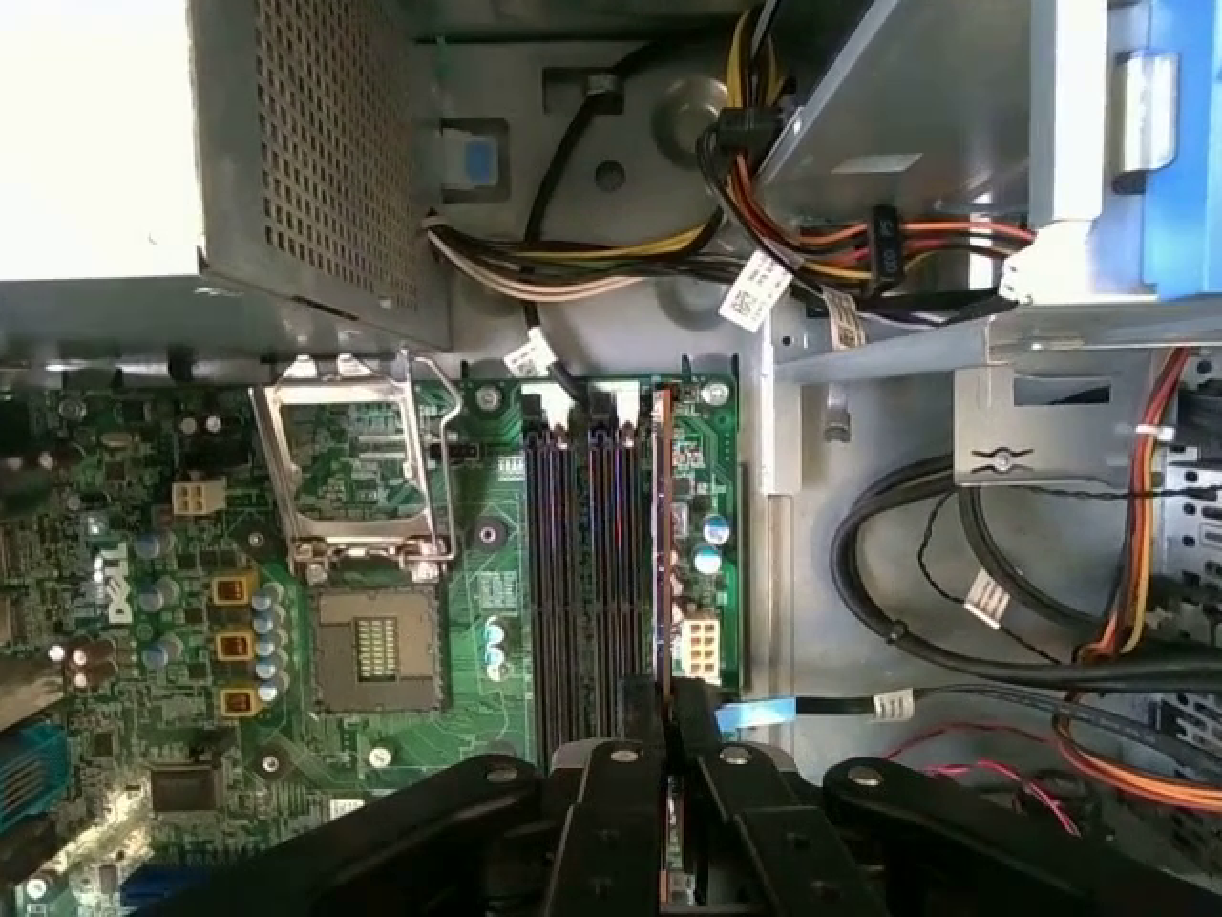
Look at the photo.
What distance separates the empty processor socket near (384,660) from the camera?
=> Roughly 24.5 centimetres.
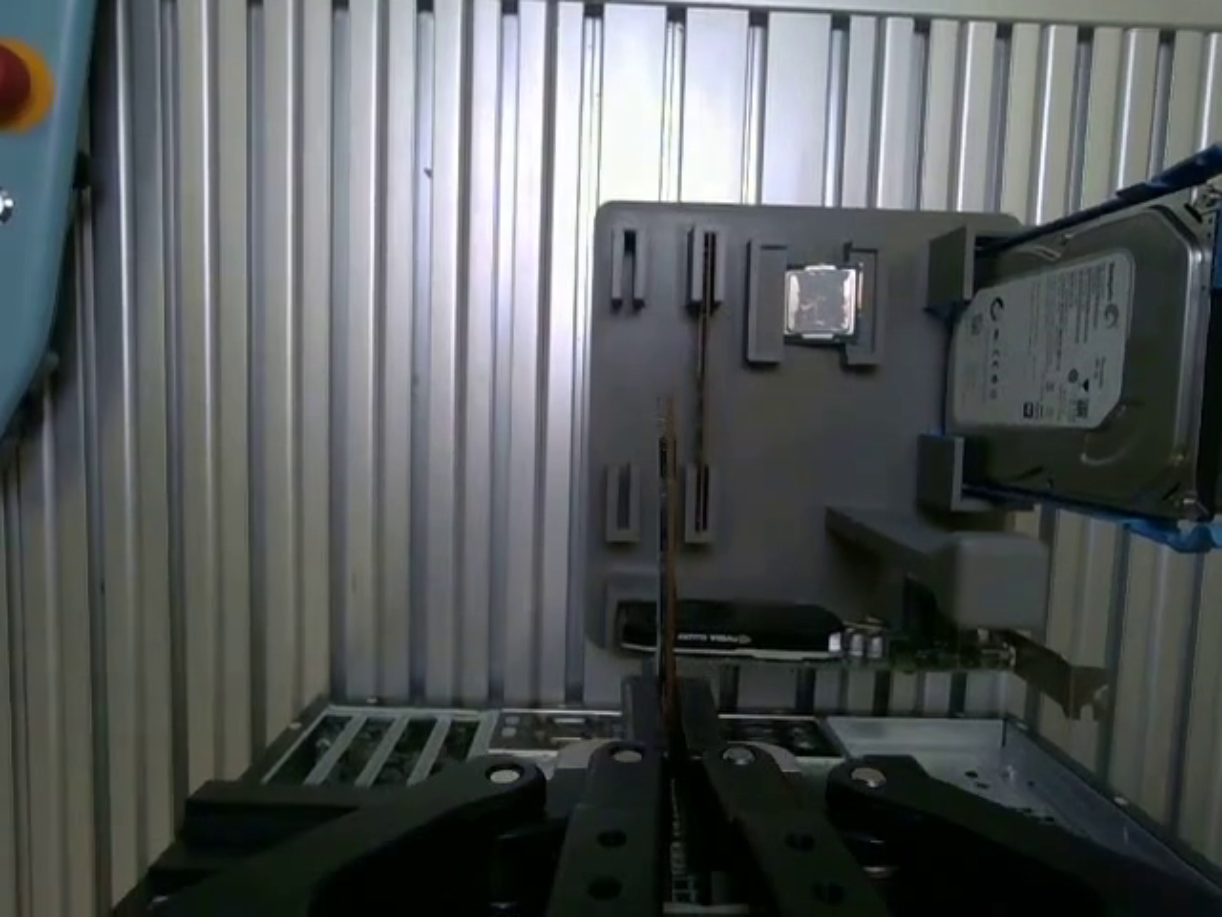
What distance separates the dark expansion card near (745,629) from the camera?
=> Roughly 30.0 centimetres.
